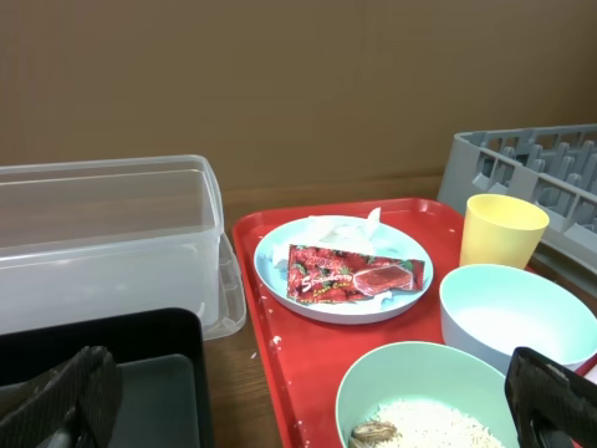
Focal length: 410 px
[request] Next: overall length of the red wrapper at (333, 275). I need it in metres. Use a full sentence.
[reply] The maximum extent of the red wrapper at (333, 275) is roughly 0.130 m.
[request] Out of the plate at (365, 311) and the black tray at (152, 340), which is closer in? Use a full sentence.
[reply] Looking at the plate at (365, 311) and the black tray at (152, 340), what sits nearer the lens is the black tray.
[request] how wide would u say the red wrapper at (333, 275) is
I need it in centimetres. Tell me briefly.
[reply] In reality, the red wrapper at (333, 275) is 4.6 cm wide.
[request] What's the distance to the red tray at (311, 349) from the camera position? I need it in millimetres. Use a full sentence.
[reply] Along the camera's viewing axis, the red tray at (311, 349) is 335 mm out.
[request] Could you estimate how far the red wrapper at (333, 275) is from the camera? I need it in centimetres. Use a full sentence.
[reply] The distance between the lens and the red wrapper at (333, 275) is 38.2 cm.
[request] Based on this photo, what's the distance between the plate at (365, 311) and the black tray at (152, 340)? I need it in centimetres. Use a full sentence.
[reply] The 3D distance between the plate at (365, 311) and the black tray at (152, 340) comes to 18.1 cm.
